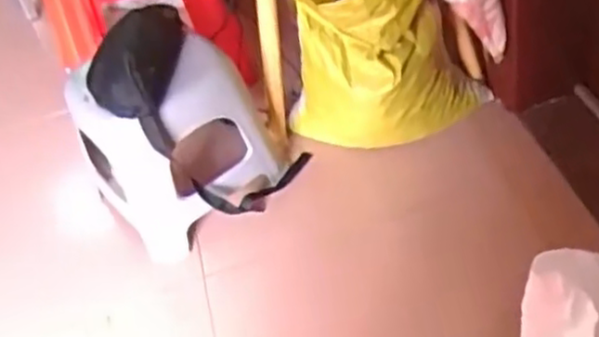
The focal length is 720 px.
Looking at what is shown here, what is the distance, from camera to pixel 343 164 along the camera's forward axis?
149.1 centimetres

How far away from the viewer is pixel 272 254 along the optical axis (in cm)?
141.4

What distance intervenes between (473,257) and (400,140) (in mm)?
283

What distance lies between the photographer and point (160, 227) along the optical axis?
1.41 m

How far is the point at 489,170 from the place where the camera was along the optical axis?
147.0 cm

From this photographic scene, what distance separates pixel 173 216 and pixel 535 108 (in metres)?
0.81

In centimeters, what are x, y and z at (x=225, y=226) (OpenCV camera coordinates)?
(-13.6, 10.8, 140.6)

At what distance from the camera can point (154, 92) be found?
1.23 meters

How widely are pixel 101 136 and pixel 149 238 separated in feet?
0.72

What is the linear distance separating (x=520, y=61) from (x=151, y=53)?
0.75m

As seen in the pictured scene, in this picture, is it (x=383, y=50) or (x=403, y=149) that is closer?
(x=383, y=50)

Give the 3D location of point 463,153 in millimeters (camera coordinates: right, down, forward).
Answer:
(343, -30, 1489)

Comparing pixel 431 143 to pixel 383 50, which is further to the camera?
pixel 431 143

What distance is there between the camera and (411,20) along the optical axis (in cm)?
127.9

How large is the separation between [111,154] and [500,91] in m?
0.83

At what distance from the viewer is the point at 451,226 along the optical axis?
55.66 inches

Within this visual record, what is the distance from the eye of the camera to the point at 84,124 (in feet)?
4.39

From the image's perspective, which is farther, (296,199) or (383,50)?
(296,199)

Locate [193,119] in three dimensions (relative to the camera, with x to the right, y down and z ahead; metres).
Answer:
(-0.182, -0.087, 1.293)

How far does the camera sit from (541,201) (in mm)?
1426

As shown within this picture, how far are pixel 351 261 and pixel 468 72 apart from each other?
48.8 cm
